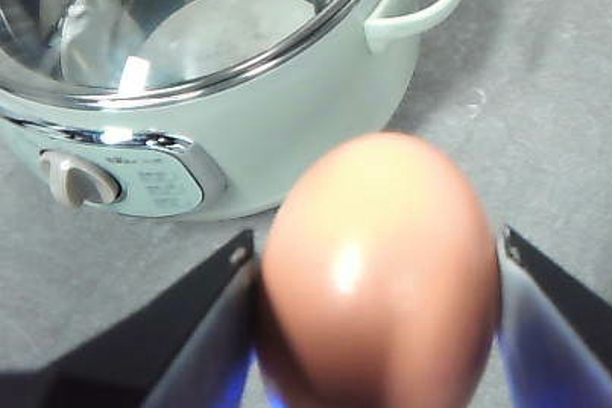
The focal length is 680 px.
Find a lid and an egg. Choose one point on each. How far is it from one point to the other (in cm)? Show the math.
Lid: at (72, 3), depth: about 43.4 cm
Egg: at (380, 272), depth: about 10.4 cm
Difference across the image: about 21.4 cm
Depth difference = 43.4 - 10.4 = 33.0 cm
Straight-line distance = sqrt(difference across the image^2 + depth difference^2) = sqrt(21.4^2 + 33.0^2) = 39.3 cm
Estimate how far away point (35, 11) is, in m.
0.40
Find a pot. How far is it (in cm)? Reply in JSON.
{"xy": [170, 55], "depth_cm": 44.7}
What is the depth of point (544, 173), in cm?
40.1
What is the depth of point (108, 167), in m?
0.31
